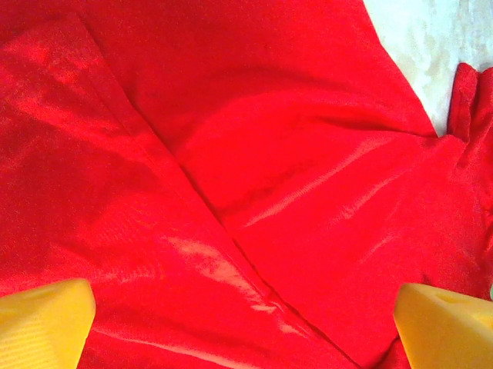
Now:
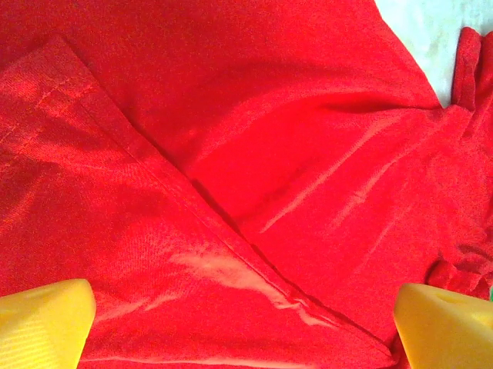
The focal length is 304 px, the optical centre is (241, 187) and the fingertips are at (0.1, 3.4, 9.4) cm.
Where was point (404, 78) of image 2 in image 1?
[399, 102]
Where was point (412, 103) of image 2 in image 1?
[406, 127]
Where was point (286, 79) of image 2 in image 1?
[284, 85]
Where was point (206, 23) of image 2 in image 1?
[211, 24]
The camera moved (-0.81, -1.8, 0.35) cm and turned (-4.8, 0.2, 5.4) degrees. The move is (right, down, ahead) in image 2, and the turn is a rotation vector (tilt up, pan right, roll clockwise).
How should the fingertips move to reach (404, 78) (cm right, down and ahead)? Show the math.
Same point in image 1: (399, 102)
Lens distortion: small
Without the rotation = (399, 102) rotated by (4.8, -0.2, -5.4) degrees = (392, 59)
Shift in y = 59 - 78 = -19 px
Pixels from centre = 59 - 187 = -128 px
Depth = (focal length * move down - pixels from centre * move ahead) / shift = (304 * (-1.8) - (-128) * 0.35) / (-19) = (-547.2 - (-44.8)) / (-19) = -502.4 / (-19) = 26.4 cm
Right of the camera = (x - centre x) * depth / focal length = (404 - 241) * 26.4 / 304 = 14.2 cm
Down from the camera = (y - centre y) * depth / focal length = (78 - 187) * 26.4 / 304 = -9.5 cm
Offset = (right, down, depth) - fingertips = (14.2, -9.5, 26.4) - (0.1, 3.4, 9.4) = (14.1, -12.9, 17.0) cm
Would closing now pinch that exact spot? no
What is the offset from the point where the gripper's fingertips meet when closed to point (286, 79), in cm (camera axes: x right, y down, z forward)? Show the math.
Same point in image 1: (284, 85)
Lens distortion: small
Without the rotation = (284, 85) rotated by (4.8, -0.2, -5.4) degrees = (273, 52)
Shift in y = 52 - 79 = -27 px
Pixels from centre = 52 - 187 = -135 px
Depth = (focal length * move down - pixels from centre * move ahead) / shift = (304 * (-1.8) - (-135) * 0.35) / (-27) = (-547.2 - (-47.25)) / (-27) = -499.95 / (-27) = 18.5 cm
Right of the camera = (x - centre x) * depth / focal length = (286 - 241) * 18.5 / 304 = 2.7 cm
Down from the camera = (y - centre y) * depth / focal length = (79 - 187) * 18.5 / 304 = -6.6 cm
Offset = (right, down, depth) - fingertips = (2.7, -6.6, 18.5) - (0.1, 3.4, 9.4) = (2.6, -10.0, 9.1) cm
Would closing now pinch that exact spot? no
